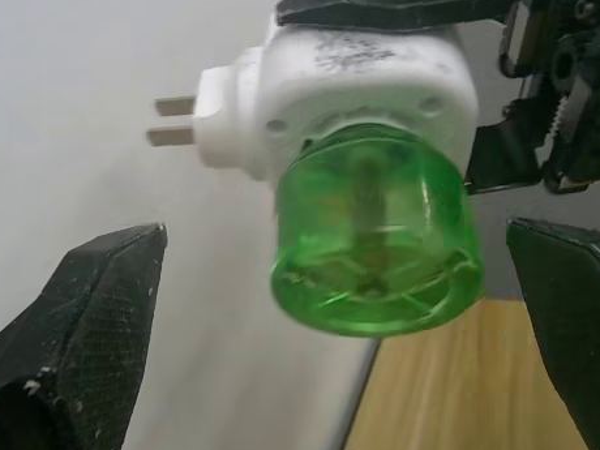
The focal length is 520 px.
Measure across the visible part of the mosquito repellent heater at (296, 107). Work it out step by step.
True size ≈ 6.4 cm
Endpoints: (193, 107), (478, 107)
Size in the image = 478 - 193 = 285 px
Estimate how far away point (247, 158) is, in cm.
11.8
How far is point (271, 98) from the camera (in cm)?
10.6
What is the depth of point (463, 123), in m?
0.11
